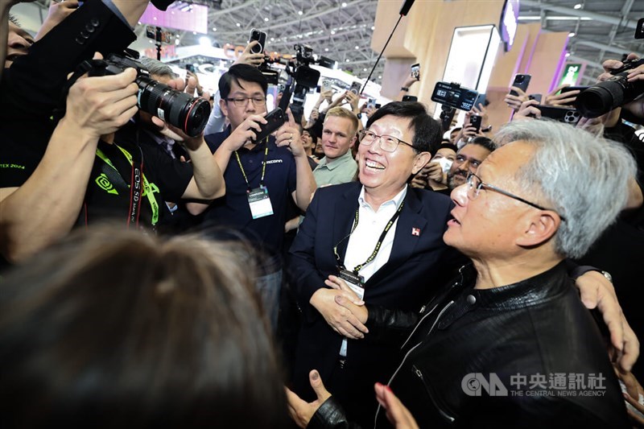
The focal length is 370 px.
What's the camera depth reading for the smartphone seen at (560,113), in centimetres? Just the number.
87.6
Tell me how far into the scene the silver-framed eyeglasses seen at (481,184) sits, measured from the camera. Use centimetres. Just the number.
60.0
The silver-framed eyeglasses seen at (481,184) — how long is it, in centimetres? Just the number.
17.7
